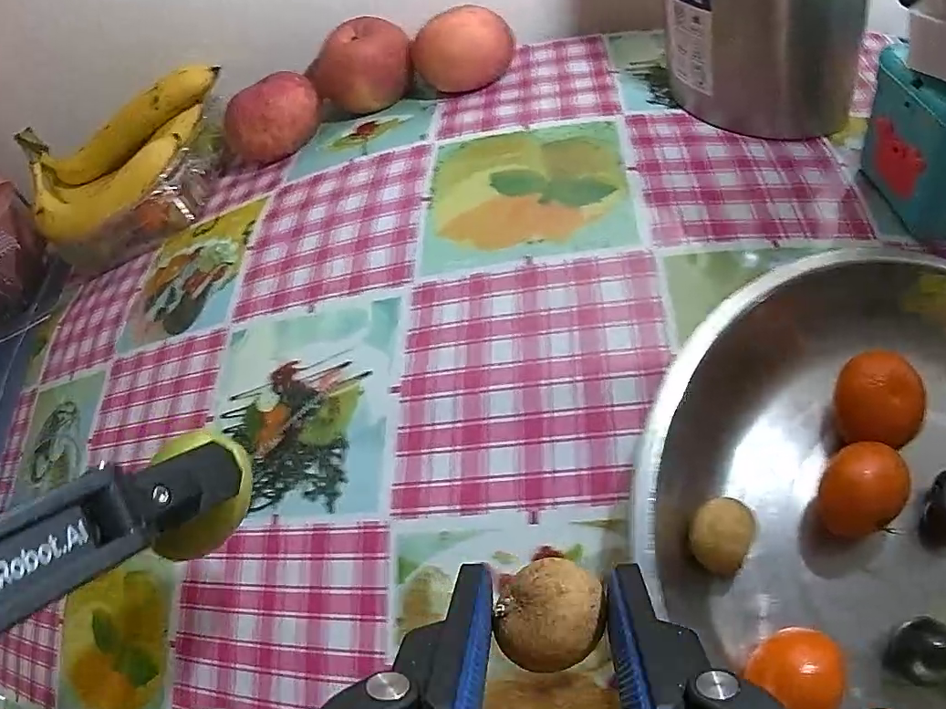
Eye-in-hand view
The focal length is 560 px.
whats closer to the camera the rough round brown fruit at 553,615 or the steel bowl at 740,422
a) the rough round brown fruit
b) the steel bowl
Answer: a) the rough round brown fruit
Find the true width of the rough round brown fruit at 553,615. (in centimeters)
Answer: 2.1 centimeters
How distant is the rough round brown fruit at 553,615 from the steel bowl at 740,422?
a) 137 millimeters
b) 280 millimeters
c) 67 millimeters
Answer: a) 137 millimeters
